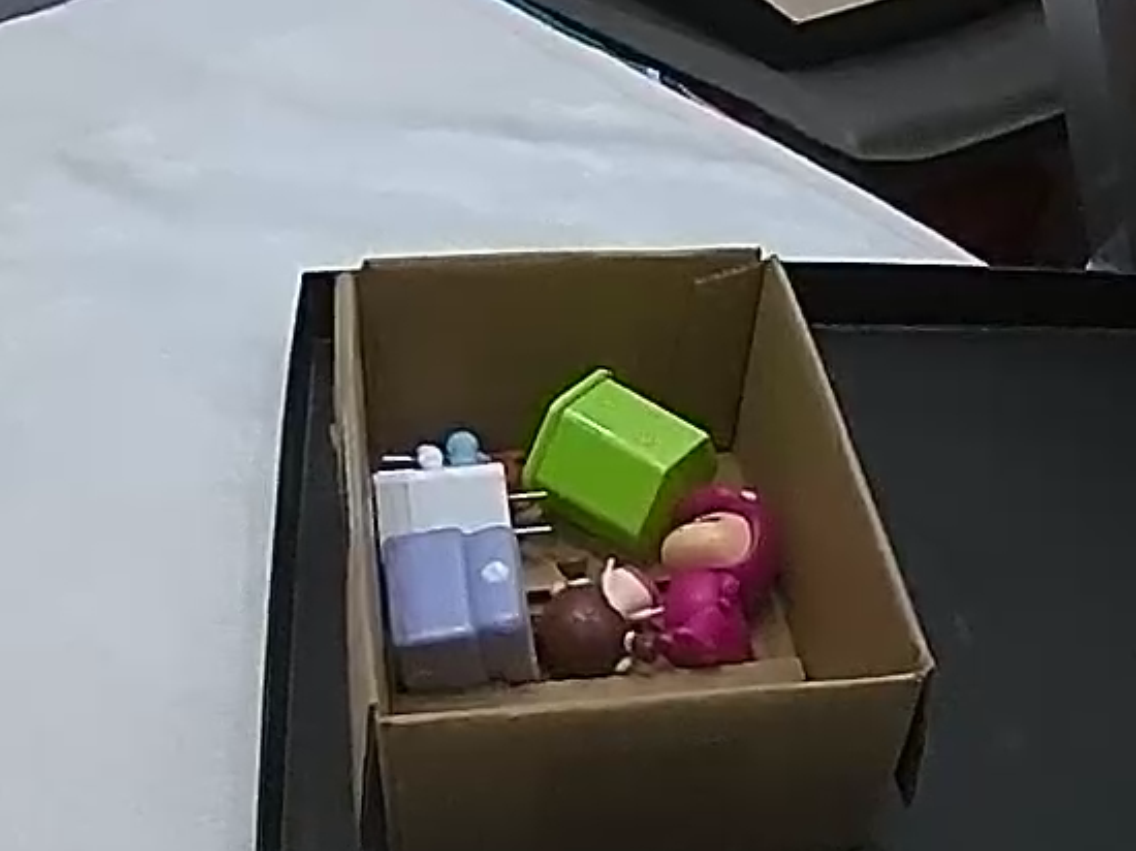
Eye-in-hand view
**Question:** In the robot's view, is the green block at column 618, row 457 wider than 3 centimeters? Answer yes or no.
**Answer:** yes

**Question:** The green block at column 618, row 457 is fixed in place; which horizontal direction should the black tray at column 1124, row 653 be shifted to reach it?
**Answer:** left

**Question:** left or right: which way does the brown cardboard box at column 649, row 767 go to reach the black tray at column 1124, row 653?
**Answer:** right

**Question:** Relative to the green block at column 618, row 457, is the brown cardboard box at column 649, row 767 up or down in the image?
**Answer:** down

